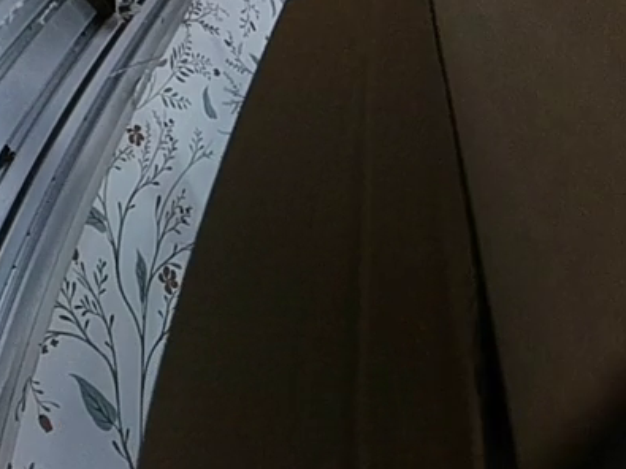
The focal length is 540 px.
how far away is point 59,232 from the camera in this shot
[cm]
25.7 cm

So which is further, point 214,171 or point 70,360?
Point 214,171

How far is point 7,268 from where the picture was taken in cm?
22.4 cm

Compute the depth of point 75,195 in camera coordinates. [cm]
27.2 cm

